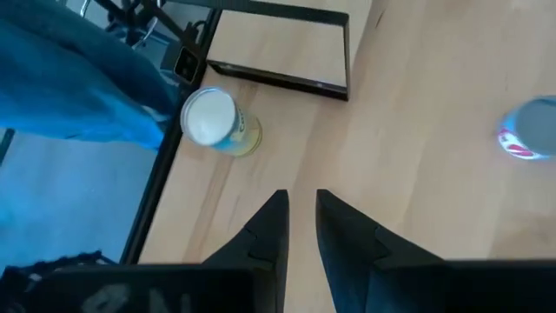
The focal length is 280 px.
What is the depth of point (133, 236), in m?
0.428
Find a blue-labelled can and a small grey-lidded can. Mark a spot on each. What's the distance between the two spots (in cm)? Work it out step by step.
Blue-labelled can: at (527, 127), depth ≈ 29.5 cm
Small grey-lidded can: at (221, 126), depth ≈ 30.9 cm
Offset across the image ≈ 32.6 cm
Depth offset = 30.9 − 29.5 = 1.4 cm
Distance = √(offset across the image² + depth offset²) = √(32.6² + 1.4²) = 32.6 cm
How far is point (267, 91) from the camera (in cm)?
40.8
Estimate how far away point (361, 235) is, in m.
0.070
